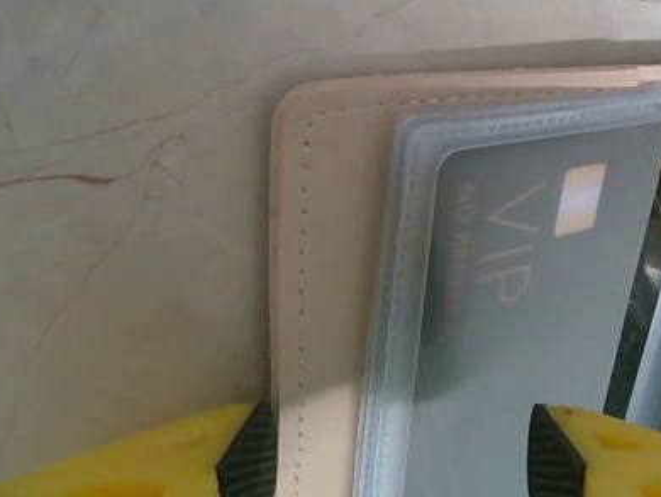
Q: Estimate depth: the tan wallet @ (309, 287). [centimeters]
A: 9.4
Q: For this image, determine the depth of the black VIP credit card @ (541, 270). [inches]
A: 4.0
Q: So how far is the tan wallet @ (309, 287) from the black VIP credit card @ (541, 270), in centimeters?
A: 3.6
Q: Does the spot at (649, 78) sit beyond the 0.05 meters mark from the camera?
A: Yes
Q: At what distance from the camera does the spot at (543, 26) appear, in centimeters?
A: 9.2
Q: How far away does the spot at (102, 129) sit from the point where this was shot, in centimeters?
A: 7.3
